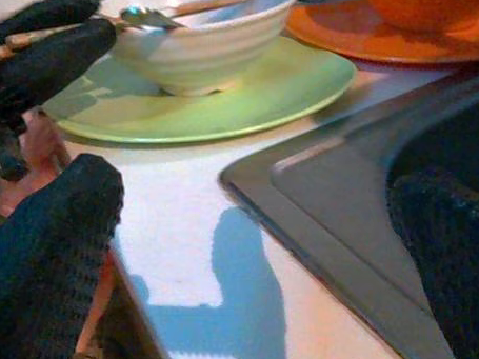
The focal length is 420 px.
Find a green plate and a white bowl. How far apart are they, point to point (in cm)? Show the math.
Green plate: at (111, 104), depth ≈ 31.6 cm
White bowl: at (199, 59), depth ≈ 28.0 cm
Gap in the image plane ≈ 7.4 cm
Depth gap = 31.6 - 28.0 = 3.6 cm
Distance = √(gap in the image plane² + depth gap²) = √(7.4² + 3.6²) = 8.2 cm
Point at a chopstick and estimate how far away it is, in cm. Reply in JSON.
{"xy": [17, 41], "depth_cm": 21.5}
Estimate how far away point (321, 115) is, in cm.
28.3
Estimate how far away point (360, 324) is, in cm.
14.9
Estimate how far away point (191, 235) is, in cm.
19.9
